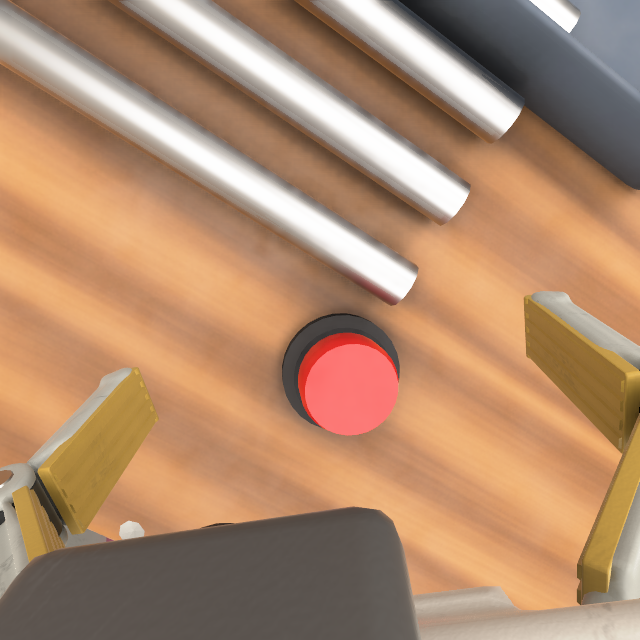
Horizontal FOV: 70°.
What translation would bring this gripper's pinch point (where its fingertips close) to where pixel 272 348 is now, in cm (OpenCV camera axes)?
(-3.1, 0.1, 8.7)

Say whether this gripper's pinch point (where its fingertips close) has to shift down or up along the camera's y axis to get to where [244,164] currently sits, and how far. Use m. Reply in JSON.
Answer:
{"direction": "up", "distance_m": 0.089}

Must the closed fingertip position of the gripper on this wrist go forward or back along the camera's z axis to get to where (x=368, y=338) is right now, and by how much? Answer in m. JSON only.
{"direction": "forward", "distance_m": 0.072}

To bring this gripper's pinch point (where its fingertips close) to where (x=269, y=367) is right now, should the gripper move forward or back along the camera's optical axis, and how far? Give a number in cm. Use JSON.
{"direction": "forward", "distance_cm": 8.9}

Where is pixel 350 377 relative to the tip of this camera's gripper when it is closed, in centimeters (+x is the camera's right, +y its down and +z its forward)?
(1.2, 1.4, 5.6)

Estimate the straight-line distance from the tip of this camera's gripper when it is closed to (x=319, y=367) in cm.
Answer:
5.4

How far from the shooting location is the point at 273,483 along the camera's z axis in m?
0.273

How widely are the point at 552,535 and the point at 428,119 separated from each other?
27.7 centimetres

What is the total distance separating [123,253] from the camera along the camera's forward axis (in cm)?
24.1

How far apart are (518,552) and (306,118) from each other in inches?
11.77

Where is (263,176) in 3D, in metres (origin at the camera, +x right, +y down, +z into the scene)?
(-0.027, -0.068, 0.216)

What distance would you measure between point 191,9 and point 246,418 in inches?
8.07

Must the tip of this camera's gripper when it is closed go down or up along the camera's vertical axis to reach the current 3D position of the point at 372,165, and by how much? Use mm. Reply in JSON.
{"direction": "up", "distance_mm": 92}

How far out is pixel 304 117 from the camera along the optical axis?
21.6cm

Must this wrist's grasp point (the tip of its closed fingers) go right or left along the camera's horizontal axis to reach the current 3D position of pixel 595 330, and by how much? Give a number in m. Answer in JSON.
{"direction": "right", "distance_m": 0.073}

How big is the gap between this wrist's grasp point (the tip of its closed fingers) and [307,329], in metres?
0.080

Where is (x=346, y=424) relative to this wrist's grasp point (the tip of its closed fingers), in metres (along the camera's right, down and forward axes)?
(0.010, 0.038, 0.060)

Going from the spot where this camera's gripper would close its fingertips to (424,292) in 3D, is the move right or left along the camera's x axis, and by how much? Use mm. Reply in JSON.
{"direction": "right", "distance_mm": 58}

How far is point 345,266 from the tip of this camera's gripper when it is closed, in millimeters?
72

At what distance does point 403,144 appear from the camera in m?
0.222
